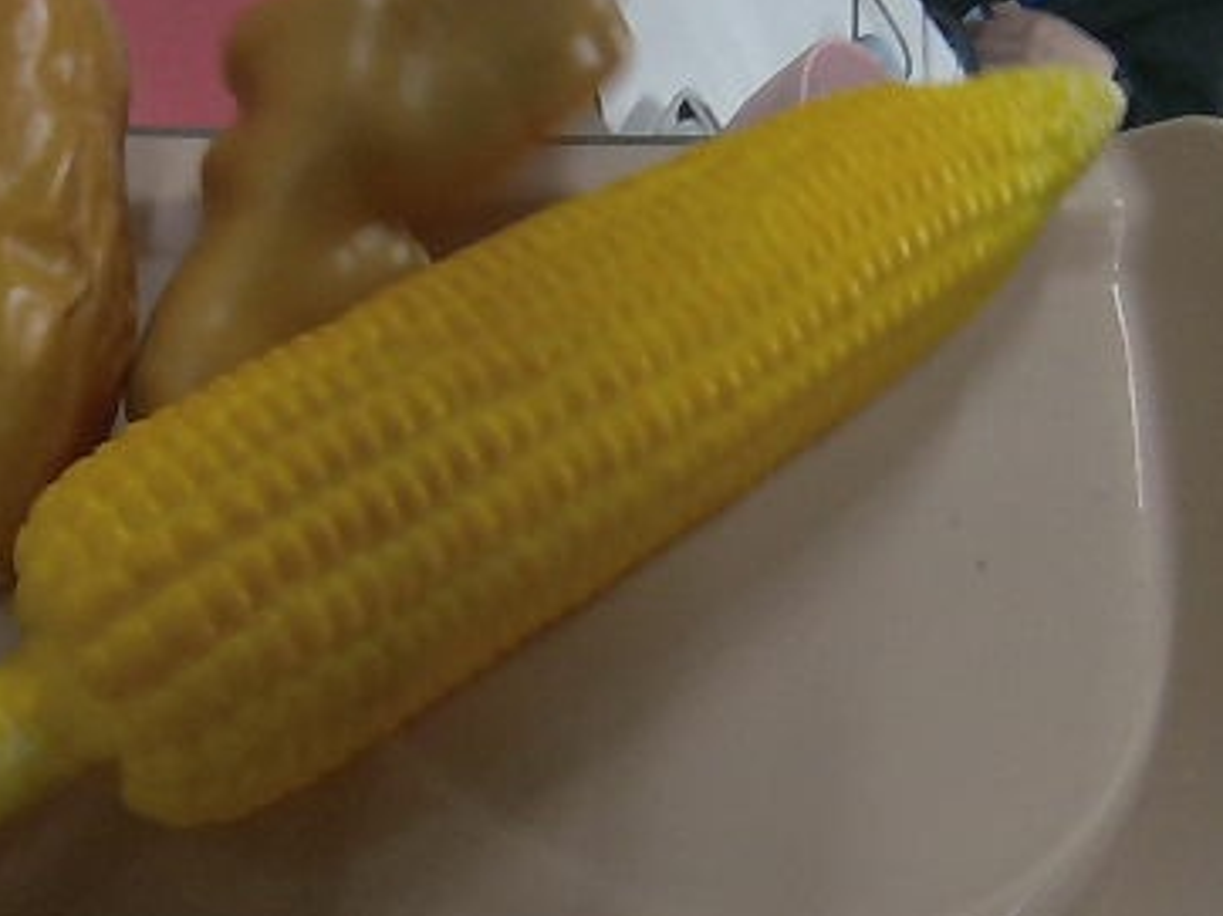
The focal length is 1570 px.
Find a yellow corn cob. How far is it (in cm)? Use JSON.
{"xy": [322, 539], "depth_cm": 15.6}
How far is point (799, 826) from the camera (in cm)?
20.4
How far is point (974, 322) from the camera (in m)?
0.227
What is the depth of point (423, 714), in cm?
19.6
